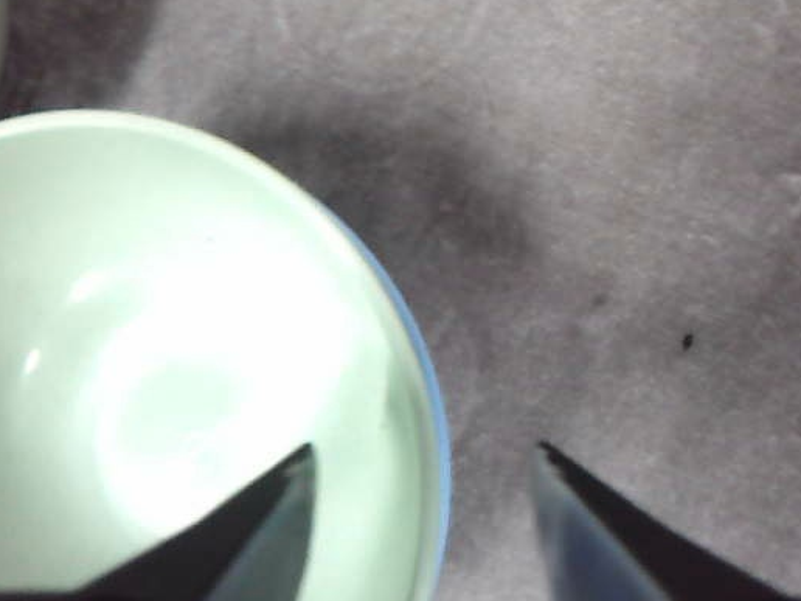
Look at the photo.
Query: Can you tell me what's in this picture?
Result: A close-up view from above of a shiny, pale round bowl on a mottled grey surface, with the blurry tips of two gripper fingers at the bottom.
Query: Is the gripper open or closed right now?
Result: It's open.
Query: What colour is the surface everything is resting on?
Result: The surface is a mottled brownish grey.
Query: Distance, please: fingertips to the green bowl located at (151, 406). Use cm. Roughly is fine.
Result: 9
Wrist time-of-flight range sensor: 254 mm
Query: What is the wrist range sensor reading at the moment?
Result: The wrist range sensor reads 254 mm.
